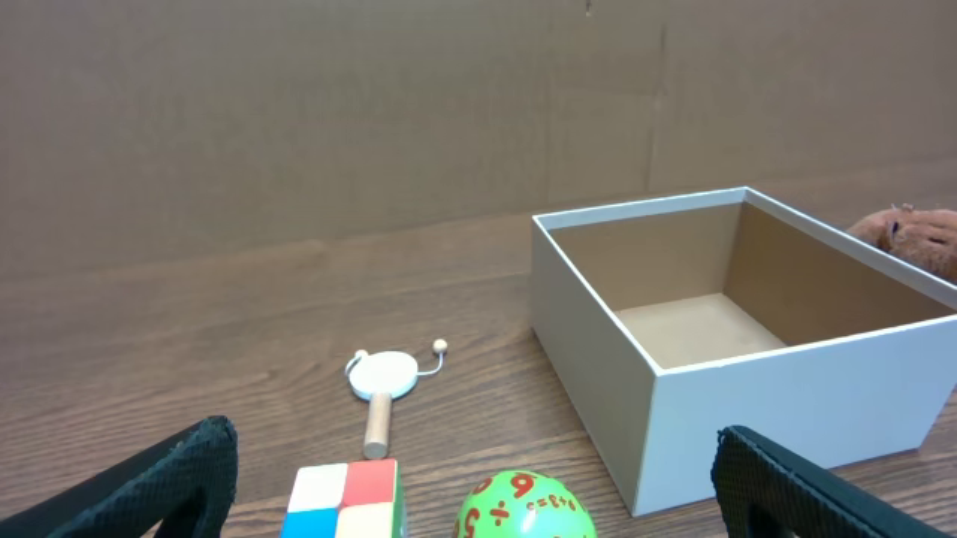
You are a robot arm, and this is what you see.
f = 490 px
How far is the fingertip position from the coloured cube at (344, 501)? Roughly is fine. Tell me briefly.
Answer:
163 millimetres away.
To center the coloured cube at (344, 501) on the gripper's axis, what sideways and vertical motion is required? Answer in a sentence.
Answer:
The alignment correction needed for the coloured cube at (344, 501) in the gripper's frame is 63 millimetres to the left and 124 millimetres down.
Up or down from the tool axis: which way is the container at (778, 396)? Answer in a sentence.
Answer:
In the gripper's own frame, pointing straight at the container at (778, 396) requires the gripper to move down.
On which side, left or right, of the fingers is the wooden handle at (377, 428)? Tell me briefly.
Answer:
From what I can see, left.
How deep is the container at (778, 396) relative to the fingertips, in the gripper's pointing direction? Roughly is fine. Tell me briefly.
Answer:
Around 113 millimetres to go.
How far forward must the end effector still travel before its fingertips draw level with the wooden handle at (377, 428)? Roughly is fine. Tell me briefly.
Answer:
162 millimetres more.
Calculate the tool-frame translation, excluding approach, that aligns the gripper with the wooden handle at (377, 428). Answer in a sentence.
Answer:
You'd move 65 millimetres to the left and 153 millimetres down.
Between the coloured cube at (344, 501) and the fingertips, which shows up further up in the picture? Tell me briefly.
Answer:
In the picture, the fingertips appear further up.
